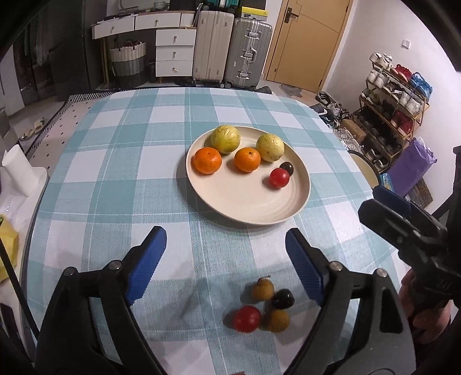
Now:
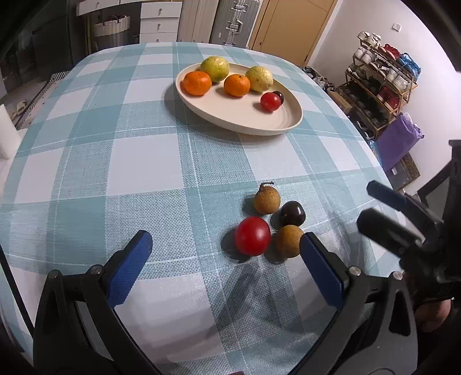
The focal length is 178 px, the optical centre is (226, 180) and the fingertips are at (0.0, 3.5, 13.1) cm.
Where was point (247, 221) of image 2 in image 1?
[243, 309]
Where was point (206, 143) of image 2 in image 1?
[215, 233]
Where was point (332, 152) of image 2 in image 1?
[336, 222]
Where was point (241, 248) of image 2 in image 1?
[237, 328]
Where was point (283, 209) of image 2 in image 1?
[276, 296]
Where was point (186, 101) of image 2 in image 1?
[196, 186]
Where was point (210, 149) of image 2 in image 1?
[218, 239]
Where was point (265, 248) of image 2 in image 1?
[256, 327]
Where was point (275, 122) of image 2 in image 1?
[283, 199]
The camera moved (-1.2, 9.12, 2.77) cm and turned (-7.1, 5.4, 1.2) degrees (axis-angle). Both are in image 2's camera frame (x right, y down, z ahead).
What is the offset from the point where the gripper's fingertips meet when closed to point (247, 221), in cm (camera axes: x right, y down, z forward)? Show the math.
Same point in image 1: (243, 309)
Lens distortion: too large to triangulate
Depth by eye ≈ 15.2 cm
Right of the camera = (x - centre x) * depth / focal length = (247 - 226) * 15.2 / 178 = 1.8 cm
Down from the camera = (y - centre y) * depth / focal length = (221 - 180) * 15.2 / 178 = 3.5 cm
Offset = (right, down, depth) - fingertips = (1.8, 3.5, 15.2) - (0.0, 3.5, 13.1) = (1.8, 0.0, 2.1) cm
Would closing now pinch that exact spot? no
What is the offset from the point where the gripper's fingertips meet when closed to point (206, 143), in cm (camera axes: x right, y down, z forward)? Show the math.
Same point in image 1: (215, 233)
Lens distortion: small
With the camera's turn undone = (215, 233) rotated by (7.1, -5.4, -1.2) degrees = (199, 210)
Disparity in y = 210 - 143 = 67 px
Pixels from centre = 210 - 180 = 30 px
Depth = (focal length * move down - pixels from centre * move ahead) / disparity = (178 * 9.12 - 30 * 2.77) / 67 = (1623.36 - 83.1) / 67 = 1540.26 / 67 = 23.0 cm
Right of the camera = (x - centre x) * depth / focal length = (206 - 226) * 23.0 / 178 = -2.6 cm
Down from the camera = (y - centre y) * depth / focal length = (143 - 180) * 23.0 / 178 = -4.8 cm
Offset = (right, down, depth) - fingertips = (-2.6, -4.8, 23.0) - (0.0, 3.5, 13.1) = (-2.6, -8.3, 9.9) cm
Would closing now pinch that exact spot? no
